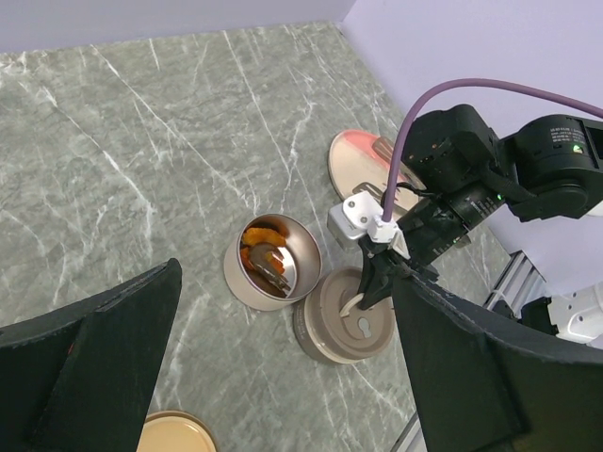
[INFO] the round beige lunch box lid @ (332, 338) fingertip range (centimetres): 30.8
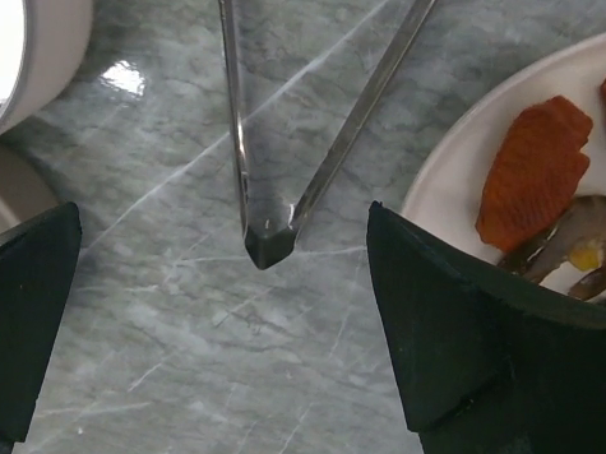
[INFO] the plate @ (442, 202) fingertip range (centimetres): 11.6
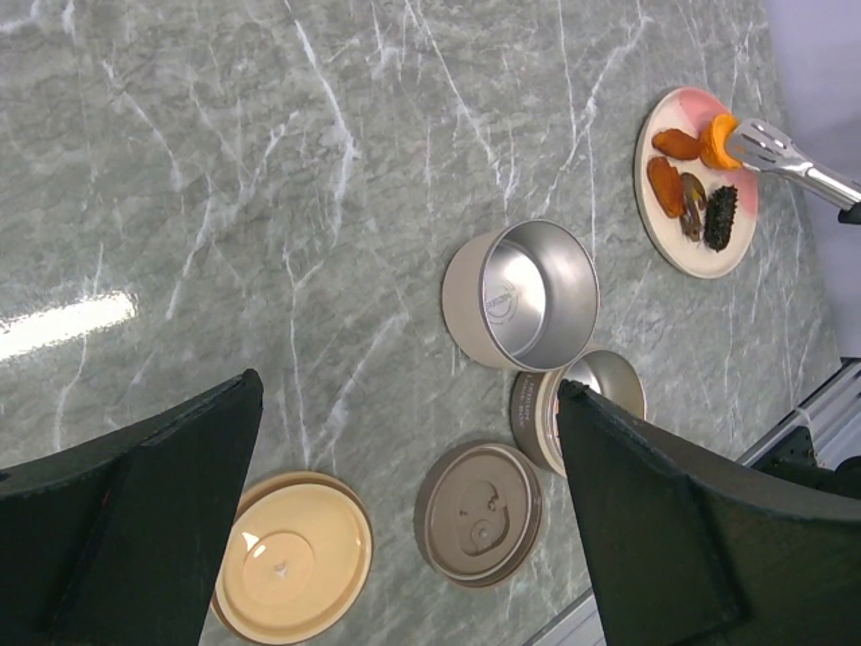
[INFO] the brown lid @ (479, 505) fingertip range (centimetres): 31.6
